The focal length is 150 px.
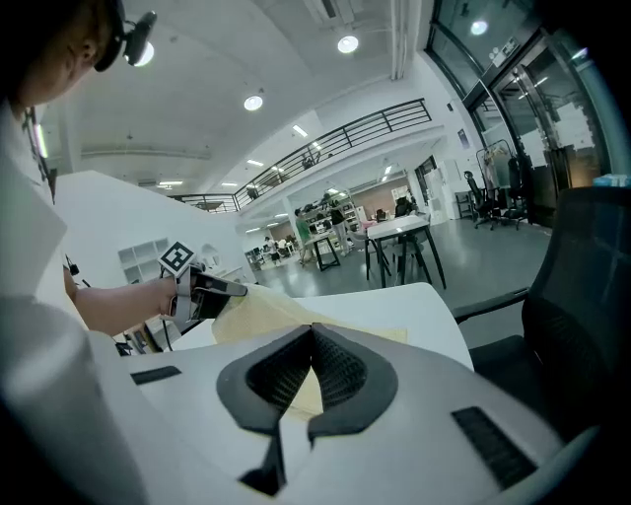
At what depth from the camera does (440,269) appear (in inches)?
49.69

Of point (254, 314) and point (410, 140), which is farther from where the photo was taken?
point (410, 140)

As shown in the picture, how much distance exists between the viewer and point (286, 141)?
6.30 metres

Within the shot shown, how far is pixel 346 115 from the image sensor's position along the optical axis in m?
3.82

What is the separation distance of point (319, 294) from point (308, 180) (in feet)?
12.21

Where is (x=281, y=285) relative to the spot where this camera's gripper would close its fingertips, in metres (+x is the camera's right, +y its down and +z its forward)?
(-0.753, 0.834, 3.388)

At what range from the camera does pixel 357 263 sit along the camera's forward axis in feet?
10.09

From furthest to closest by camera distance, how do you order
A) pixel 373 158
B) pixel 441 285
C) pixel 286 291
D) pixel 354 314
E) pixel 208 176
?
pixel 208 176, pixel 373 158, pixel 286 291, pixel 441 285, pixel 354 314

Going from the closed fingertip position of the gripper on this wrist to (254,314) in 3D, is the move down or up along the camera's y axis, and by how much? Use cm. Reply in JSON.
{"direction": "down", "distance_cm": 8.4}

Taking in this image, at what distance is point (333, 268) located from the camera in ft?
10.98

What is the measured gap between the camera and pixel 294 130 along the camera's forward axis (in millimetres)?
5708

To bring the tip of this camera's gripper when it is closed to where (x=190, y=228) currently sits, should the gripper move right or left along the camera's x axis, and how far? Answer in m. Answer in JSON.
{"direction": "left", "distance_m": 2.733}

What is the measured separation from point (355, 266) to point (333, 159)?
324.5cm

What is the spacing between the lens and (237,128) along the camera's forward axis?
4.37 meters

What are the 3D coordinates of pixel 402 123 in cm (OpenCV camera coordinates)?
(263.1, -366.9, 320.6)

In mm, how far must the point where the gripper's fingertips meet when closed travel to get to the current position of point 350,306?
468

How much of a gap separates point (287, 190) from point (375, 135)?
3.34 meters

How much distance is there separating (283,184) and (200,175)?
531.5 centimetres

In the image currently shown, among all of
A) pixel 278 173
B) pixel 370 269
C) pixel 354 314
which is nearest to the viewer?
pixel 354 314

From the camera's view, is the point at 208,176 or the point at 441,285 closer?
the point at 441,285

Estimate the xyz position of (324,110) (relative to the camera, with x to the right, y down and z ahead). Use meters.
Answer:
(0.401, -4.662, 3.966)

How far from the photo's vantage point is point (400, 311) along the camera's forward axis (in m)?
0.39

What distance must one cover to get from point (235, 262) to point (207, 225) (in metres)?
1.20

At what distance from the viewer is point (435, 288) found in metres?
1.35

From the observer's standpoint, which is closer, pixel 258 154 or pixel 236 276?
pixel 236 276

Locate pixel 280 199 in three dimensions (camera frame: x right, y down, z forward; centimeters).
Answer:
(-116.7, -176.3, 514.5)

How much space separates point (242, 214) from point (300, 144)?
4635 millimetres
